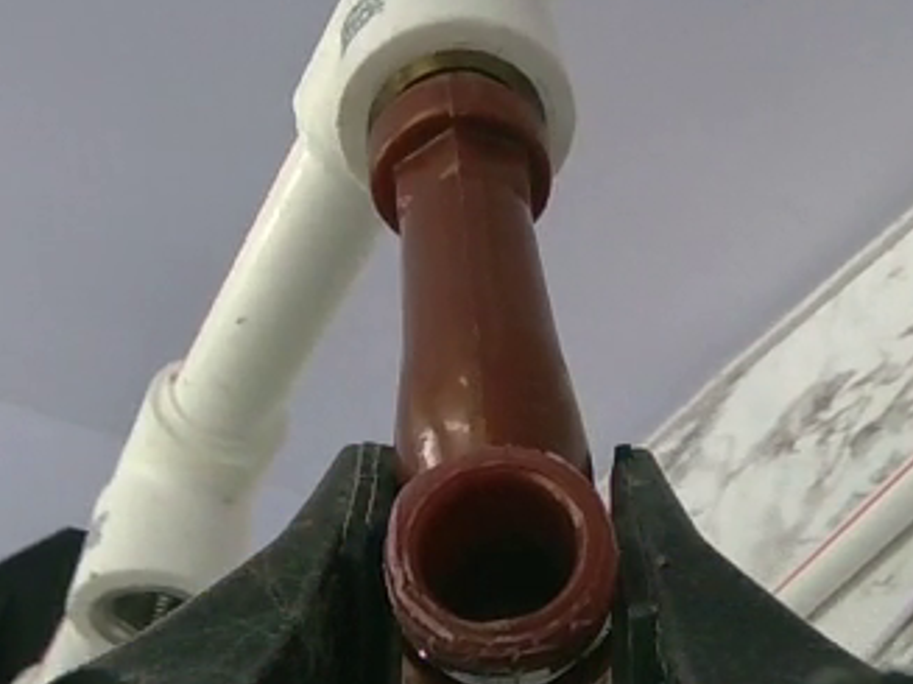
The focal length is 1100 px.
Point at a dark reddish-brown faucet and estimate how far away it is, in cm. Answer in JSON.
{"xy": [501, 545], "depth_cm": 11.1}
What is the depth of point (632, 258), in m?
0.750
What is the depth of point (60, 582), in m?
0.418
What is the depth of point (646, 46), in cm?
62.0
